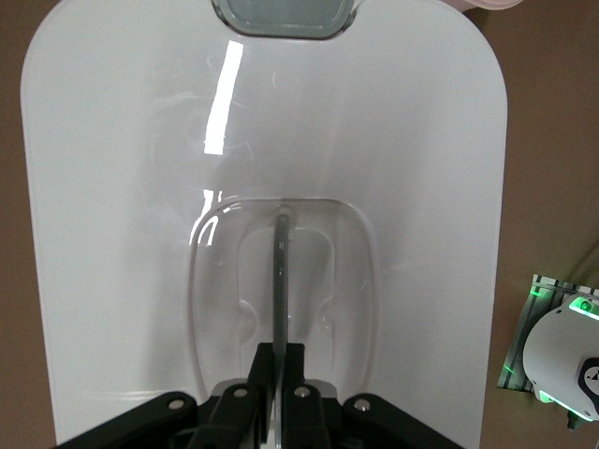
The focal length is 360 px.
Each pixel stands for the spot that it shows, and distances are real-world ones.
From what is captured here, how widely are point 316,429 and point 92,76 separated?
165 mm

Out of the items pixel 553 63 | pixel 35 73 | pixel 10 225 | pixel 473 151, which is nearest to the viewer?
pixel 35 73

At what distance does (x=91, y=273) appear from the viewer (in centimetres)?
17.3

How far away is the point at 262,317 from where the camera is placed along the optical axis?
0.187m

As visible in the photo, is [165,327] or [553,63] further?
[553,63]

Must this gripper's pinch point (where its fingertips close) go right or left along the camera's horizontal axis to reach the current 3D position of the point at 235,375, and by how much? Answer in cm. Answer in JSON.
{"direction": "left", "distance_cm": 2.5}

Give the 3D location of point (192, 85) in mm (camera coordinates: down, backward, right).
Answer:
(-67, -169, -51)

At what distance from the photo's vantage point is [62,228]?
167 mm

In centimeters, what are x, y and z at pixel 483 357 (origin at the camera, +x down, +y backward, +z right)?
(7.3, -20.3, 10.2)

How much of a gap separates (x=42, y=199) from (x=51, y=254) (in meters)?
0.026

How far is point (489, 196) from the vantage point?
19.0 cm

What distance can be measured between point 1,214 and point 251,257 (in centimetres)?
35.5

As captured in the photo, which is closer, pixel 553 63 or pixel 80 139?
pixel 80 139

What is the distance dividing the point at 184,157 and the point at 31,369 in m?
0.400

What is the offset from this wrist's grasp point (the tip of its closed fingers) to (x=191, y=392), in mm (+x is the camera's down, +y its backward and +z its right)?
(24, -24, -48)

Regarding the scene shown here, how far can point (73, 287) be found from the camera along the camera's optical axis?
0.563 feet

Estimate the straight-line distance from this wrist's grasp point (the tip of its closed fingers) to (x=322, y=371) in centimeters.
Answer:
4.1

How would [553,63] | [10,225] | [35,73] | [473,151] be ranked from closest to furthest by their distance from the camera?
[35,73] < [473,151] < [10,225] < [553,63]

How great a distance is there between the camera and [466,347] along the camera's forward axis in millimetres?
202

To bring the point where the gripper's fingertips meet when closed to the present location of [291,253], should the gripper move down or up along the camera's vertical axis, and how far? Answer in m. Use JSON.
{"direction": "up", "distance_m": 0.049}

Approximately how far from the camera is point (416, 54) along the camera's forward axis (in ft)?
0.567

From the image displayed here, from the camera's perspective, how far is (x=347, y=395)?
19.5cm

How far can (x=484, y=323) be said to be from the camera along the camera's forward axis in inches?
7.95

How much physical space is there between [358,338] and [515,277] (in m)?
0.472

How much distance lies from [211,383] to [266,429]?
0.073m

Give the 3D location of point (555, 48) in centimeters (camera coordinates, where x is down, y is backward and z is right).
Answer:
(-25.2, -50.3, 35.3)

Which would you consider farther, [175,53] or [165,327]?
[165,327]
